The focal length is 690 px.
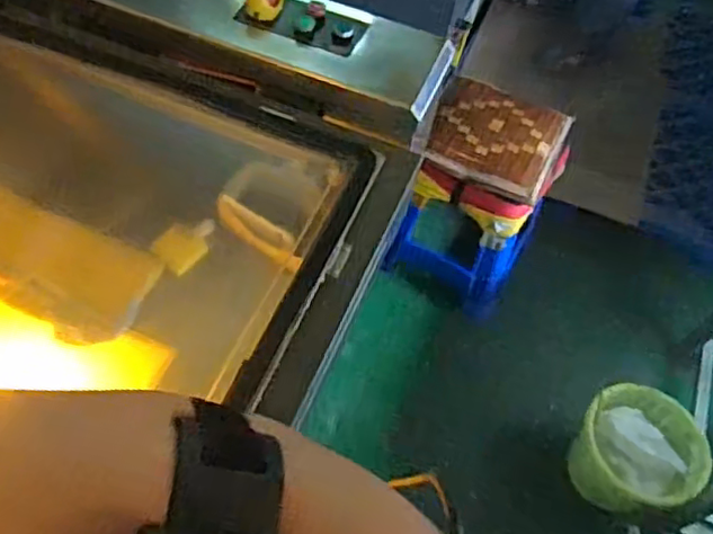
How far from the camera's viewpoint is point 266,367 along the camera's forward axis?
0.739 m

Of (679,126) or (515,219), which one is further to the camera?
(679,126)

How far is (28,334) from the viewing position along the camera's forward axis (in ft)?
3.163

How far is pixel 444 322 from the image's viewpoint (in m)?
1.911

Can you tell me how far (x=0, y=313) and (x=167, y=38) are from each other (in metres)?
0.487

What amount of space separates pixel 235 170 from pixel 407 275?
87.5 centimetres

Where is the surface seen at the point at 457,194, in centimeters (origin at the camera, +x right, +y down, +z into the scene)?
(24.7, -18.8, 173.6)

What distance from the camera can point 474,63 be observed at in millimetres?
2643

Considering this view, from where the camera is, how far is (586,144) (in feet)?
8.624

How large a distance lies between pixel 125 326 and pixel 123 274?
0.095 metres

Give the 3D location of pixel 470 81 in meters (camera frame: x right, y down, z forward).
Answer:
(0.280, -0.470, 1.720)

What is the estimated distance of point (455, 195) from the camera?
1.739 meters

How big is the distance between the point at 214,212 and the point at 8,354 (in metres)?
0.374

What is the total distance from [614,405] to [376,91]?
108.0cm

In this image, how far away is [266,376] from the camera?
73.5 cm

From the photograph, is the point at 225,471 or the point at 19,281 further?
the point at 19,281

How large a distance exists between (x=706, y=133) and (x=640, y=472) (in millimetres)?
1114

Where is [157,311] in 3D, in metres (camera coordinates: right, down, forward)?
(-0.310, 0.066, 1.043)

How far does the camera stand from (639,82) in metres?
2.511

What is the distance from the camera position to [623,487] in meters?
1.678

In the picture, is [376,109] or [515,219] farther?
[515,219]

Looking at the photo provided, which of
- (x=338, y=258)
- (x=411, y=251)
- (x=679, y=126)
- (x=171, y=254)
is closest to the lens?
(x=338, y=258)

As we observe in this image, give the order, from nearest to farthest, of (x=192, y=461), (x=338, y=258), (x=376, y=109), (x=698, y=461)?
(x=192, y=461)
(x=338, y=258)
(x=376, y=109)
(x=698, y=461)
